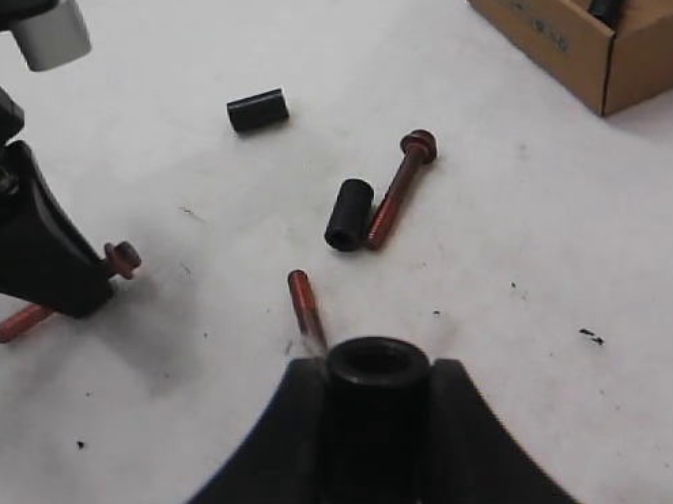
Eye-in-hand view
Farther one, the spot at (615, 98) or the black sleeve at (375, 455)?
Answer: spot at (615, 98)
Determine the additional camera distance of the spot at (242, 60) over the spot at (513, 324). [m] Number only.
Answer: 0.166
Could you figure out which of the spot at (549, 468) and the spot at (435, 329) is farther away?
Answer: spot at (435, 329)
Which sits in front relative to the camera, the spot at (167, 175) or the spot at (631, 319)?
Answer: spot at (631, 319)
How far apart are the spot at (549, 468) and the black sleeve at (375, 455) in real space, point to point, in m? Number only.
Answer: 0.158
